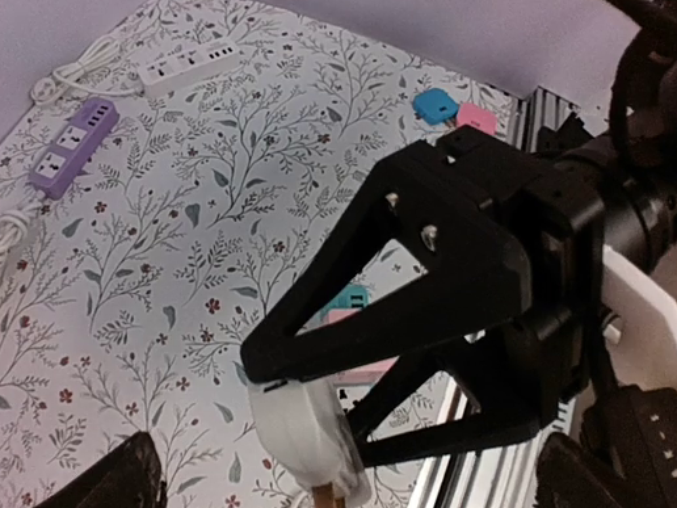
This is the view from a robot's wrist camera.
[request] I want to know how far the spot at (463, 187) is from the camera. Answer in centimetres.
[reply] About 12.4 centimetres.
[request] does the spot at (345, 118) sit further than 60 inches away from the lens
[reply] Nope.
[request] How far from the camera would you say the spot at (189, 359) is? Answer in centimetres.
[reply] About 45.1 centimetres.
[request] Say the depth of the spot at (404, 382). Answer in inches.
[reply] About 7.0 inches.
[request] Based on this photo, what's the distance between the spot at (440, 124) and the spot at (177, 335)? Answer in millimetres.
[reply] About 481 millimetres.
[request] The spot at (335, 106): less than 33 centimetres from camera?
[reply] Nope.
